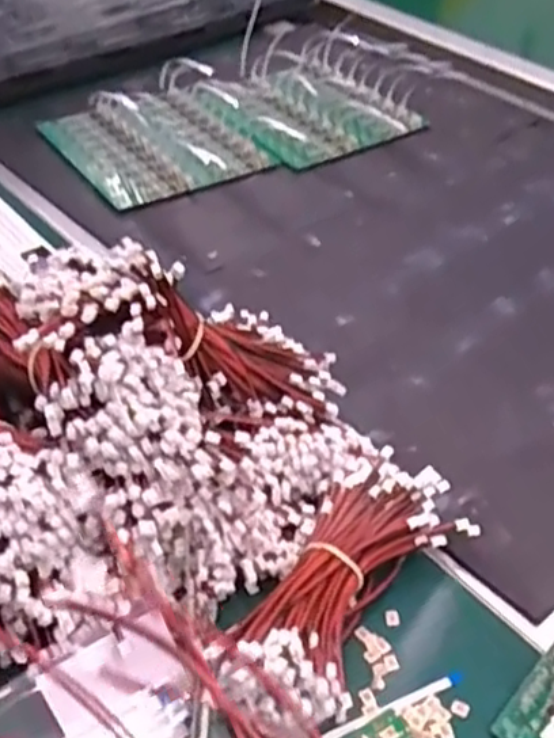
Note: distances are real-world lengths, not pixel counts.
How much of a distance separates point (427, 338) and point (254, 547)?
23.8cm

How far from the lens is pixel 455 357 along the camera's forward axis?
61.4 centimetres

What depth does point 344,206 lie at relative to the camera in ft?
2.52

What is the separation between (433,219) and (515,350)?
177mm

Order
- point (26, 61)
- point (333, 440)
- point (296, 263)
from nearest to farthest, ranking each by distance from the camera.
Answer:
1. point (333, 440)
2. point (296, 263)
3. point (26, 61)

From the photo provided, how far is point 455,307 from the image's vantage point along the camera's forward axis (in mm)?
657

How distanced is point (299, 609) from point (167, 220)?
1.401 ft

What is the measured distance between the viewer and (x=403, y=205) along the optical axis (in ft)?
2.52

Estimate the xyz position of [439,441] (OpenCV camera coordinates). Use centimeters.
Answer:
(10.5, 4.7, 55.2)

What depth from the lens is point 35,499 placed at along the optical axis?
0.40 m

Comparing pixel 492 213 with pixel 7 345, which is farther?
pixel 492 213

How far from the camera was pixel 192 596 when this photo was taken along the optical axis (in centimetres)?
43.4

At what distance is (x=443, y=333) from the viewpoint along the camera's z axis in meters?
0.63

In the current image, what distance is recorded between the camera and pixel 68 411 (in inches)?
15.80

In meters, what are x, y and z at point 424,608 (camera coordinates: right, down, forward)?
(0.081, 0.132, 0.467)

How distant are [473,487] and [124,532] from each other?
0.23 m

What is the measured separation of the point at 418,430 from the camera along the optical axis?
559 millimetres

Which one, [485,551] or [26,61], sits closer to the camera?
[485,551]

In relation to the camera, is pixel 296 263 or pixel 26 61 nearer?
pixel 296 263

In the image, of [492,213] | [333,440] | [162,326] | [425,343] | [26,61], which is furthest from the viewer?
[26,61]

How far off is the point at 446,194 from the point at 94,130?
0.36 meters

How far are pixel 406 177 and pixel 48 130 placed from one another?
1.177ft

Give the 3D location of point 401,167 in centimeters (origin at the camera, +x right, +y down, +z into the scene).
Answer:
(11.8, -19.1, 80.8)
